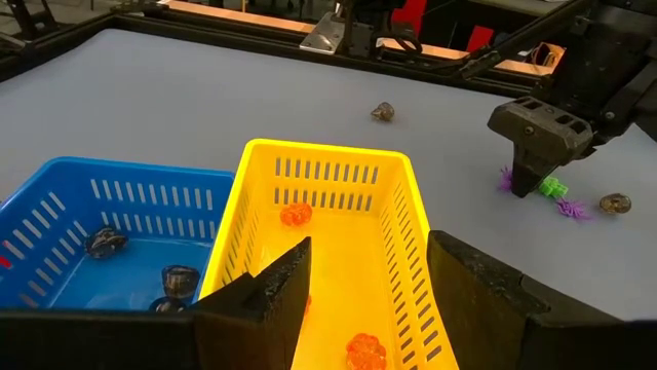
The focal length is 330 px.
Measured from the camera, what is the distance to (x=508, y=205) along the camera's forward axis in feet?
0.964

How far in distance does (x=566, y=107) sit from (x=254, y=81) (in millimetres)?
324

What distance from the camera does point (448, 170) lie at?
32.0 cm

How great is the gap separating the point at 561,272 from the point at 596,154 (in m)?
0.206

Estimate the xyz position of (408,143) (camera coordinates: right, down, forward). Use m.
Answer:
(0.080, -0.047, 0.346)

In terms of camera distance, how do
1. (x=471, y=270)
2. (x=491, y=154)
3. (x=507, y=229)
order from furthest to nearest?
1. (x=491, y=154)
2. (x=507, y=229)
3. (x=471, y=270)

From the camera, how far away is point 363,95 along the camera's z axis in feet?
1.355

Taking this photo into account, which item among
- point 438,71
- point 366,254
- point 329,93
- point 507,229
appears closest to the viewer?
point 366,254

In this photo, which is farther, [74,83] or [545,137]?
[74,83]

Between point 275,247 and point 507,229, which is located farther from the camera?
point 507,229

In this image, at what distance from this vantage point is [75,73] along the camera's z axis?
0.379 m

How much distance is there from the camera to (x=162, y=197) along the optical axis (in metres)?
0.208

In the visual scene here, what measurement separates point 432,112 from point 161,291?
1.103ft

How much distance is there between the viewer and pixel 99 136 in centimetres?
30.4

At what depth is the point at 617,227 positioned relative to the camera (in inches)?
11.30

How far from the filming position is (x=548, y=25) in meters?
0.367

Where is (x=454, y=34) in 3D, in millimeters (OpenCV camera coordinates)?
(307, -385, 825)

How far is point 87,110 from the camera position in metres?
0.331

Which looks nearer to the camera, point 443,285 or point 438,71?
point 443,285

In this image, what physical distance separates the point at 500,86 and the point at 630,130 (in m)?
0.169

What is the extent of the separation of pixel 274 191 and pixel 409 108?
22.9 cm

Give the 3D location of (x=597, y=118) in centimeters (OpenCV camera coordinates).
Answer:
(18.2, -4.8, 22.4)

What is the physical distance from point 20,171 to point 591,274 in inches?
17.72
